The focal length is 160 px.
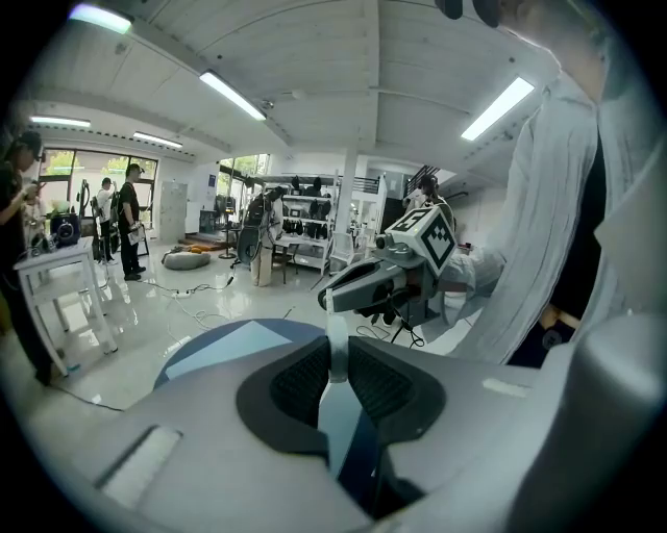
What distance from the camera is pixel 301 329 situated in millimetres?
468

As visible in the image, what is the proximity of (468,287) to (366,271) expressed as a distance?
0.185 m

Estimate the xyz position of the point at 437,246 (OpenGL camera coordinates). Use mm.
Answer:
(124, 20, -174)

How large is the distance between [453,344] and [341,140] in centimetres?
416.6

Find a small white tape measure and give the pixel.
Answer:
[334,359]

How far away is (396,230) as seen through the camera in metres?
0.216

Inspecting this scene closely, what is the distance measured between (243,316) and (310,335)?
1336 millimetres

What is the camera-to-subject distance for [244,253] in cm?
193.3

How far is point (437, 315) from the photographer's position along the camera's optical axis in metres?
0.222

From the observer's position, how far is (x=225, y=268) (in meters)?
2.504

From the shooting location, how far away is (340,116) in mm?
2128

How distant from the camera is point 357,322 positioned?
1696mm

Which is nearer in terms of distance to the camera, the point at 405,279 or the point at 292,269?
the point at 405,279

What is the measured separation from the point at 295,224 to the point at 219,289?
1886mm

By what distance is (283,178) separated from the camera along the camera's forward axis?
293.2cm

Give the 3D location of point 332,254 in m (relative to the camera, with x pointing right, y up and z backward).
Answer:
(-0.058, 0.152, -2.957)

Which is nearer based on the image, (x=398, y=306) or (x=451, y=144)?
(x=398, y=306)

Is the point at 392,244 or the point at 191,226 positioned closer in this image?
the point at 392,244
